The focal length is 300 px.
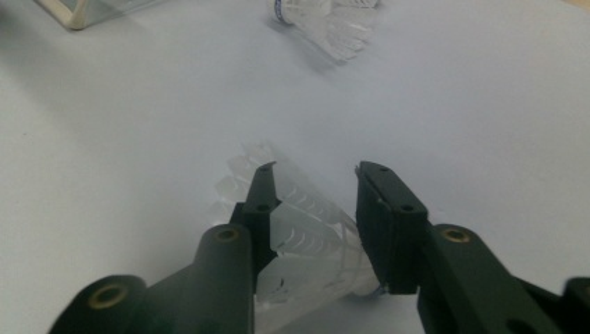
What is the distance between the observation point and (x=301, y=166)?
0.162 meters

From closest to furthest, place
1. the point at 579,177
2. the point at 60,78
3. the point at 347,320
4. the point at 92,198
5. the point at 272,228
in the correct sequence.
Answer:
the point at 272,228 < the point at 347,320 < the point at 92,198 < the point at 579,177 < the point at 60,78

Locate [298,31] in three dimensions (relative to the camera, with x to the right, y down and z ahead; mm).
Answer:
(3, -106, 235)

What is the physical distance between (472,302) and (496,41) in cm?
26.9

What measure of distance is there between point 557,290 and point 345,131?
0.122m

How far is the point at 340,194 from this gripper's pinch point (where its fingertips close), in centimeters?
4.4

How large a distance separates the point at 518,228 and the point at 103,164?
212 millimetres

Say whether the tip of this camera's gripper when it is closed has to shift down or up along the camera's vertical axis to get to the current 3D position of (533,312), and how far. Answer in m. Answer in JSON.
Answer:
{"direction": "down", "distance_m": 0.017}

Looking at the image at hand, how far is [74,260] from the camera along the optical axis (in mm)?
127

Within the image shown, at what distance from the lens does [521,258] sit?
0.139 m

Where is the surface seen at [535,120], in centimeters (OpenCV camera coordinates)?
(15.6, -3.0, 19.4)

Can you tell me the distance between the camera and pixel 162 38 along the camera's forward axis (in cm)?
22.0

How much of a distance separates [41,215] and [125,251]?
4.6 cm

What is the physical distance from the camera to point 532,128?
0.622ft

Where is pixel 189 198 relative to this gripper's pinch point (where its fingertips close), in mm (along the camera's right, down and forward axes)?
(-60, 9, 35)

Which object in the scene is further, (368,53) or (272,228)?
(368,53)

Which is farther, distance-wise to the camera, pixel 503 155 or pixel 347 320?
pixel 503 155

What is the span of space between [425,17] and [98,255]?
11.40 inches

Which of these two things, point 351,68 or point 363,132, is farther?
point 351,68

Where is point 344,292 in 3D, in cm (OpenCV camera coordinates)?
(1.7, 4.4, 10.5)

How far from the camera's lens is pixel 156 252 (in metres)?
0.131

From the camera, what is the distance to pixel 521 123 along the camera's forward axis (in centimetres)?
19.2

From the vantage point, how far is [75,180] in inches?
5.89

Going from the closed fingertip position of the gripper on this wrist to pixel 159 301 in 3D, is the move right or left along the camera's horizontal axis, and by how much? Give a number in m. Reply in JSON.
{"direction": "left", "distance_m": 0.035}

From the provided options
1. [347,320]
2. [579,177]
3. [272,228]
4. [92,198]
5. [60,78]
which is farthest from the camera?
[60,78]

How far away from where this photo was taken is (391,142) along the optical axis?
176 millimetres

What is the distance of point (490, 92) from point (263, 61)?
15.8 cm
